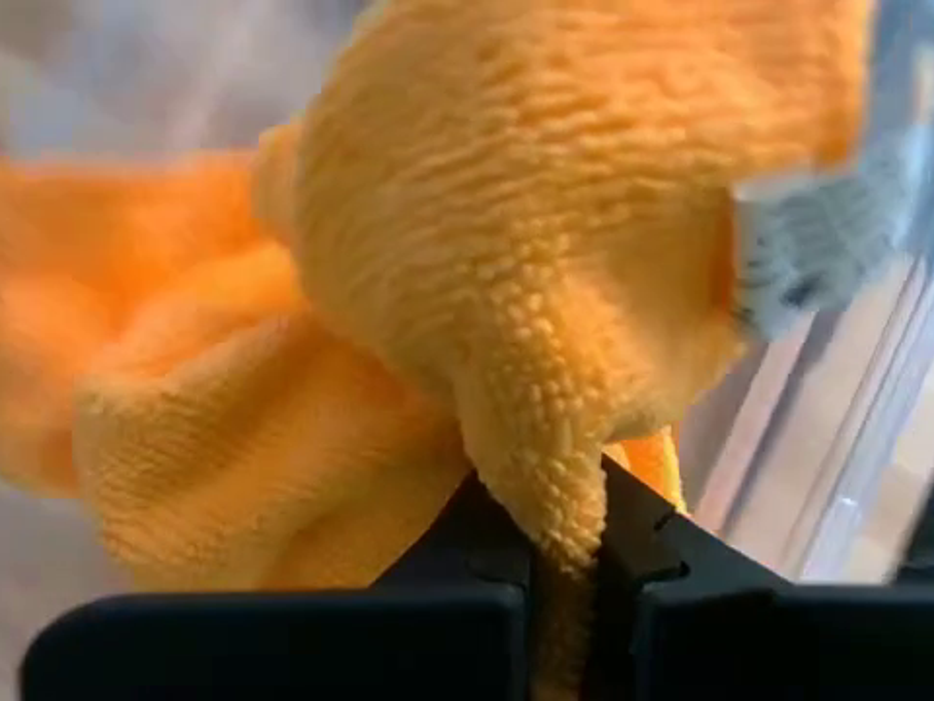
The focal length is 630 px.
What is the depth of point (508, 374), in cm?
7.2
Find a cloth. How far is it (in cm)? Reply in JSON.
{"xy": [536, 133], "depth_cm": 7.1}
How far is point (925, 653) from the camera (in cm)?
3.5
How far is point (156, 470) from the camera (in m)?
0.121
